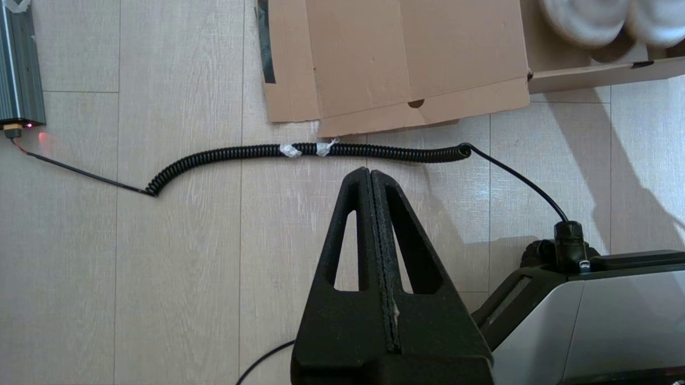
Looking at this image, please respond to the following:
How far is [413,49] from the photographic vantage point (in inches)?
21.75

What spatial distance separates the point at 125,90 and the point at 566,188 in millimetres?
751

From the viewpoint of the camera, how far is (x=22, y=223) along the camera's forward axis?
0.595 m

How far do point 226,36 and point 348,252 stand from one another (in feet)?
1.337

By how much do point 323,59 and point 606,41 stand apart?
40.0 cm

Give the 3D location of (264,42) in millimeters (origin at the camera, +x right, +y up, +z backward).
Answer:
(-129, 248, -604)

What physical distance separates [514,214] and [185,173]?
548 millimetres

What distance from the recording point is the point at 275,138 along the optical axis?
60.7 centimetres

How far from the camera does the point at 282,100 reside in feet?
1.985

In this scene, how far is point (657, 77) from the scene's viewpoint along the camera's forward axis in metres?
0.592

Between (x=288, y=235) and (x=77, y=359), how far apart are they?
40.9 centimetres

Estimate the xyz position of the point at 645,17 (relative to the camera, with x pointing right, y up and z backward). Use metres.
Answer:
(0.400, 0.232, -0.489)

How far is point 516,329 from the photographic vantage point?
351 mm

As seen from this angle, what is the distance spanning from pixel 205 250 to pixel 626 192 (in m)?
0.712

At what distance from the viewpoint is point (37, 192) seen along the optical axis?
1.953 ft

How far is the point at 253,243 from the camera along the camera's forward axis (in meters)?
0.604

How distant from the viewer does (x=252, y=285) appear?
604mm

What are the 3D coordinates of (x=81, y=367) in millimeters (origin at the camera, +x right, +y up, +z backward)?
(-437, -293, -596)
